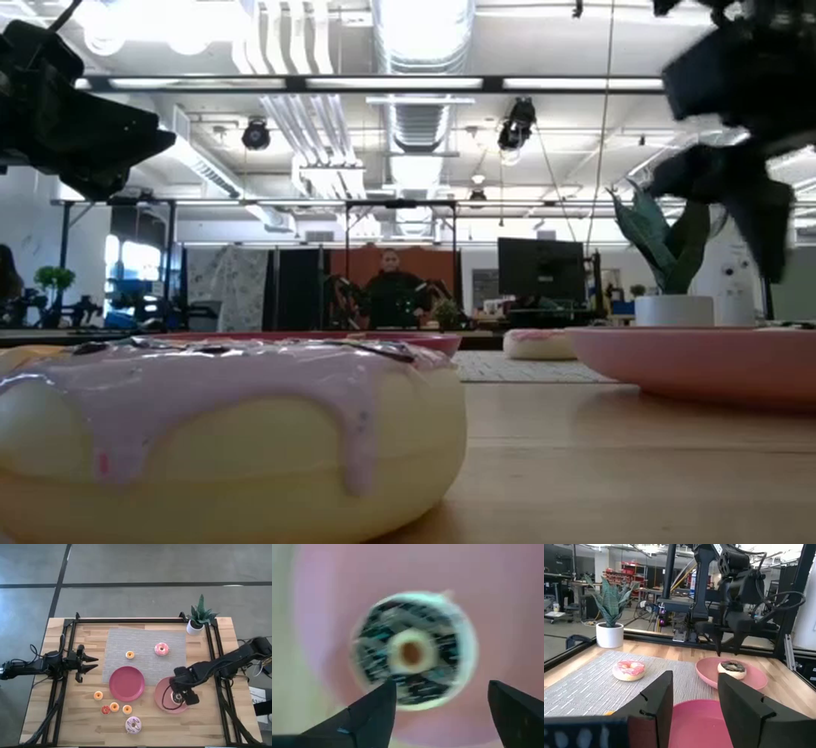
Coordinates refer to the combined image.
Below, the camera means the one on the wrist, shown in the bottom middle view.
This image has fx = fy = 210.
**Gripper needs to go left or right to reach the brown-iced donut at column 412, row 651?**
Left

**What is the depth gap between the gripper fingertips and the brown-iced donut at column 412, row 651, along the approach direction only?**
46 millimetres

